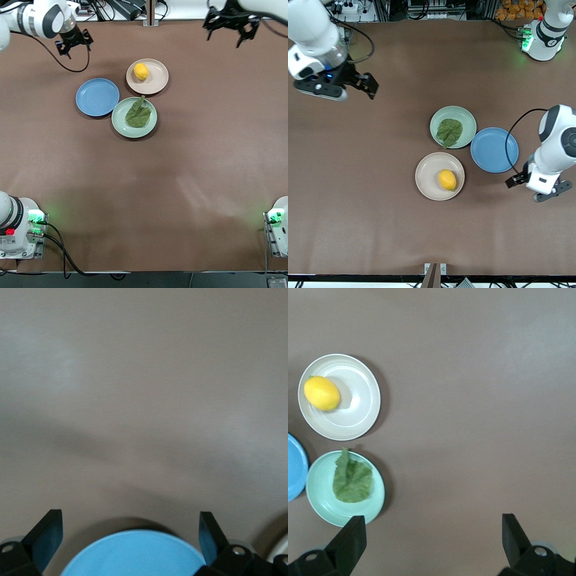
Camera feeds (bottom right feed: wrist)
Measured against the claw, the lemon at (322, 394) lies left.
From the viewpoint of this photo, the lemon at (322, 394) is 50 cm away.
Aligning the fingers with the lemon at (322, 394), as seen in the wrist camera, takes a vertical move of 10 cm up.
